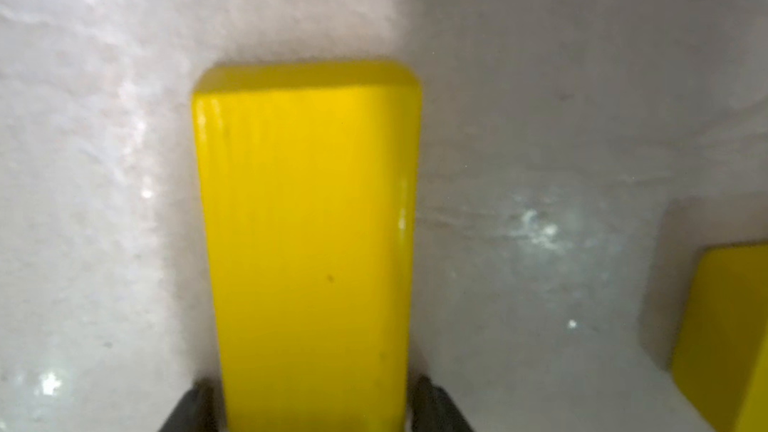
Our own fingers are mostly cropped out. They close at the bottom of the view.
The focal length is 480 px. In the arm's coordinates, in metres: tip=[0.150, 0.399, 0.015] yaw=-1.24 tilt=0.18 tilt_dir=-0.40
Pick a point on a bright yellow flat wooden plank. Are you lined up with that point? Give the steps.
Bright yellow flat wooden plank: pixel (305, 247)
Going straight down, the gripper lands at: (319, 427)
Error right in the picture ~ -0.003 m
Error up in the picture ~ 0.042 m
Picture right, in the arm's axes = (cos(yaw), sin(yaw)) = (cos(-1.24), sin(-1.24)) = (0.325, -0.946)
Picture up, in the arm's axes = (-sin(yaw), cos(yaw)) = (0.946, 0.325)
Move = error right * picture right + error up * picture up = -0.003 * (0.325, -0.946) + 0.042 * (0.946, 0.325) = (0.039, 0.016) m
New position = tip + move = (0.150, 0.399) + (0.039, 0.016) = (0.189, 0.415) m
Length of the move = sqrt(0.039**2 + 0.016**2) = 0.042 m
Lined up (within 0.02 m)? 0.042 >= 0.02, so no
